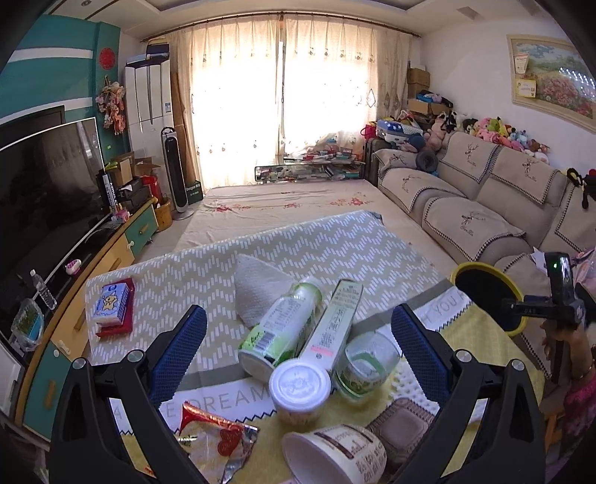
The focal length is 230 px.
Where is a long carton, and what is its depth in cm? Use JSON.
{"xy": [332, 327], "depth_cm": 20.7}
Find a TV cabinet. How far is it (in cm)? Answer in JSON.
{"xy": [122, 238], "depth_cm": 129.9}
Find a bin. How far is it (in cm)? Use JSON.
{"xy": [481, 266], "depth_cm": 43.9}
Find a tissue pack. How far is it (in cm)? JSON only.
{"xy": [110, 305], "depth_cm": 26.1}
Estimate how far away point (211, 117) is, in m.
2.269
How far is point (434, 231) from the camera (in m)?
1.351
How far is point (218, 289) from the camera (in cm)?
34.9
